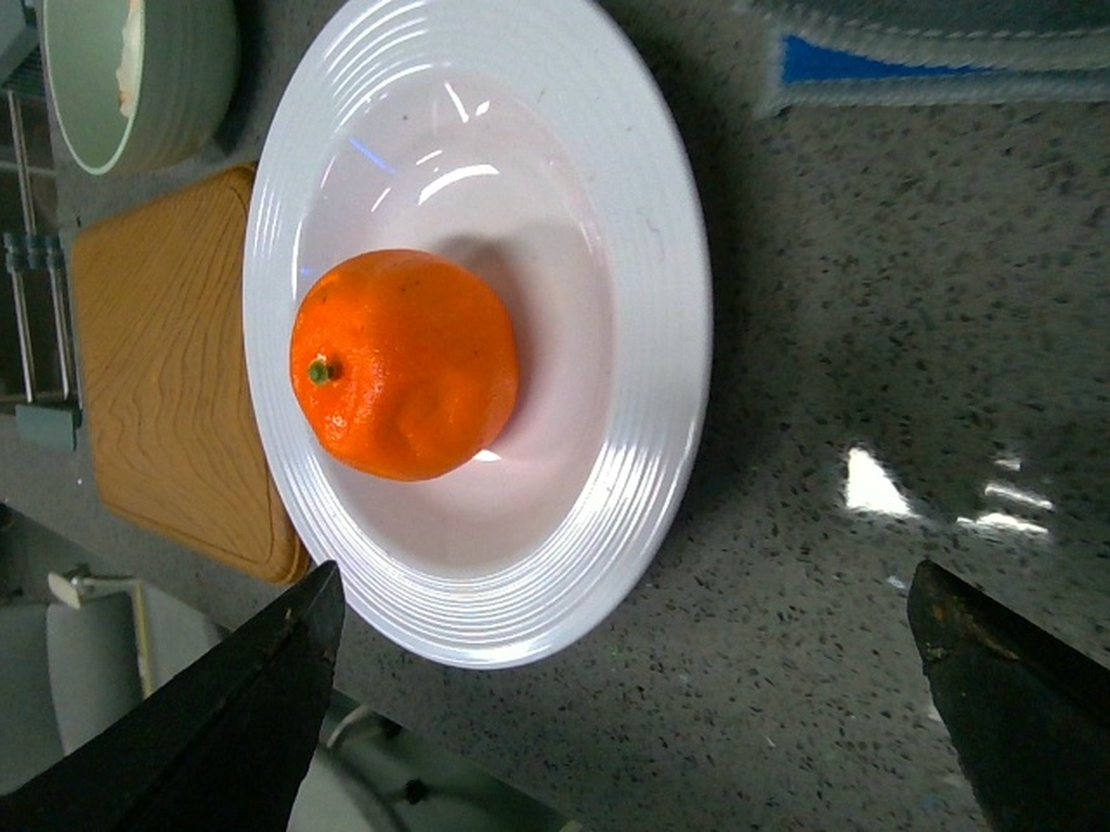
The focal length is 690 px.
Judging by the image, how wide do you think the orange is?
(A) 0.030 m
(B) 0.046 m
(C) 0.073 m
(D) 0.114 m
(C) 0.073 m
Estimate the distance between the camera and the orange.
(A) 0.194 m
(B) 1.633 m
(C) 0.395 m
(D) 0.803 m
(A) 0.194 m
